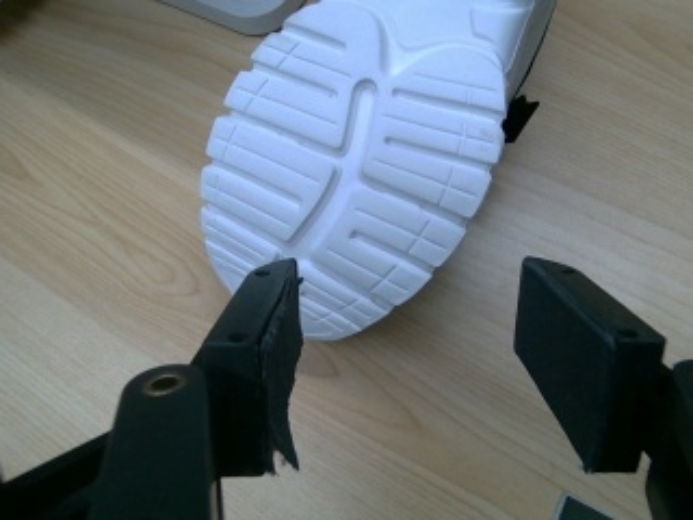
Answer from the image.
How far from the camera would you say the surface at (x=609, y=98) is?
The depth is 232 millimetres.
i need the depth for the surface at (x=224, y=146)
It's about 172 millimetres away.
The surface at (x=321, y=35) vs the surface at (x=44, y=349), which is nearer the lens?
The surface at (x=321, y=35), by the look of it.
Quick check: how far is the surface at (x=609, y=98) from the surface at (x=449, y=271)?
125 millimetres
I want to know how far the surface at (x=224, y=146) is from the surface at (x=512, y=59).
Estimated: 104 millimetres.
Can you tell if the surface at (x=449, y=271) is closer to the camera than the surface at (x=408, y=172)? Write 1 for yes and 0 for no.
0
